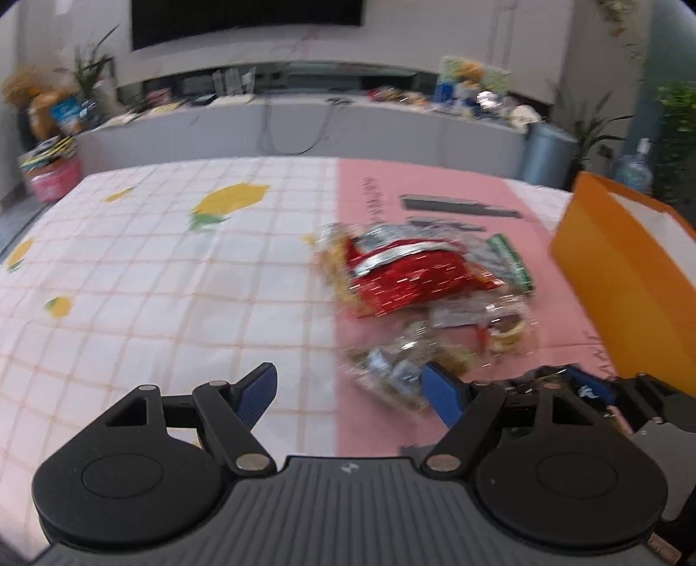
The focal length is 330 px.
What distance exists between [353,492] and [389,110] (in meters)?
1.495

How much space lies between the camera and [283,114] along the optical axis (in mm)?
1278

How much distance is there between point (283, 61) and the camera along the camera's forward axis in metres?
1.305

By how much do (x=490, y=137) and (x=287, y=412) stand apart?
1.588 metres

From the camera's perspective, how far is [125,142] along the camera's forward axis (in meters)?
1.263

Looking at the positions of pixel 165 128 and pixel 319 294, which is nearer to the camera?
pixel 319 294

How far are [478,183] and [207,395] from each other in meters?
0.512

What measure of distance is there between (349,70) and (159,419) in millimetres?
1749

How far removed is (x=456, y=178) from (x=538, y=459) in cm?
50.2

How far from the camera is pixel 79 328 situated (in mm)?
215

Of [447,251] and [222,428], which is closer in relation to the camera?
[222,428]

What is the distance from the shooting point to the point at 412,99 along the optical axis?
4.569 feet

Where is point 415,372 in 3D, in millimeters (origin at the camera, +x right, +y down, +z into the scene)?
(37, 46, 177)

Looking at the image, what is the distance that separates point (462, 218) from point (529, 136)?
51.92 inches

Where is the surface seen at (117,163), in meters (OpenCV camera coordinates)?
(-1.275, -0.695, 1.336)

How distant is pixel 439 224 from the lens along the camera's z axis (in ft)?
1.224

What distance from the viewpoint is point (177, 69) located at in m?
1.256

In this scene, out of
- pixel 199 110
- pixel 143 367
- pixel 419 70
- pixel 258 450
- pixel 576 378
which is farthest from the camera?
pixel 419 70

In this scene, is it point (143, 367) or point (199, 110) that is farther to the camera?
point (199, 110)

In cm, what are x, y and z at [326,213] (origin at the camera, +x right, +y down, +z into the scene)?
(-2.8, -9.1, 37.1)

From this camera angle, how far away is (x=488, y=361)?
0.732 ft

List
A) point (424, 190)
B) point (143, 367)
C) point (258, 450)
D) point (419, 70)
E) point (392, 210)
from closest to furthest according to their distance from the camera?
1. point (258, 450)
2. point (143, 367)
3. point (392, 210)
4. point (424, 190)
5. point (419, 70)

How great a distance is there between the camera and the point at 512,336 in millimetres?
210
